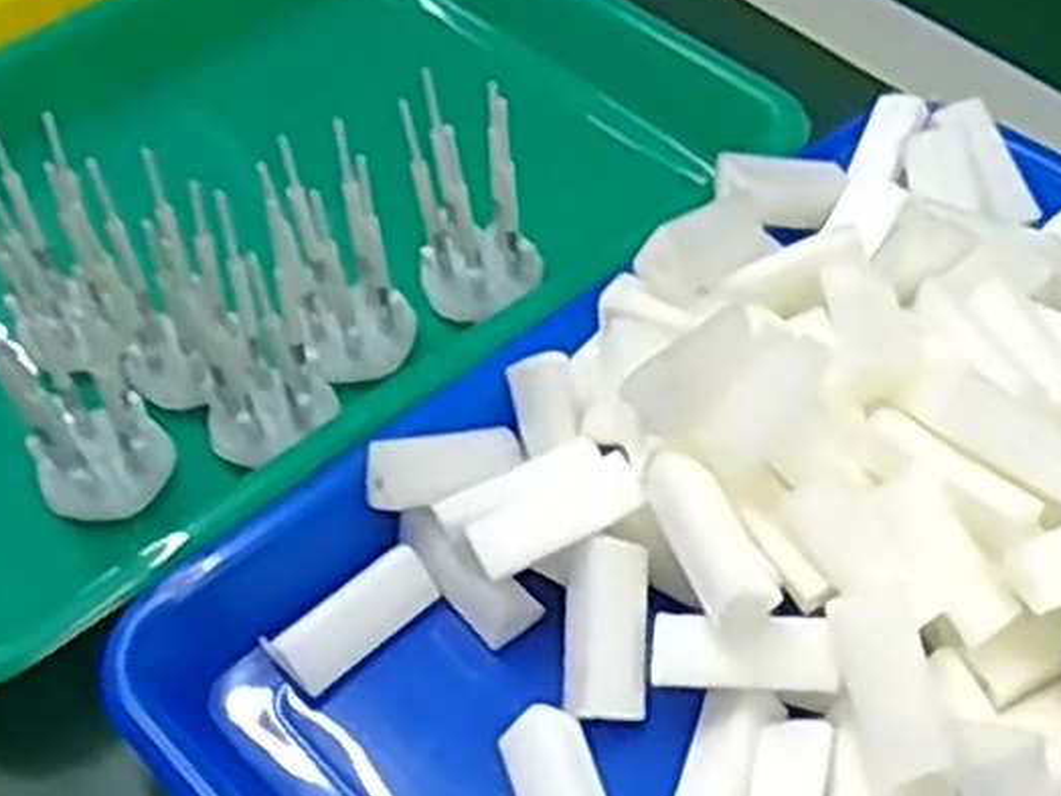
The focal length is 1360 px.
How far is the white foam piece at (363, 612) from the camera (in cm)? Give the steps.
Edges: (284, 675), (426, 569)
Physical size ≈ 4.8 cm
Apparent size = √((426 − 284)² + (675 − 569)²) = 177 px
Distance = focal length × physical size / apparent size = 1360 × 4.8 / 177 = 36.9 cm
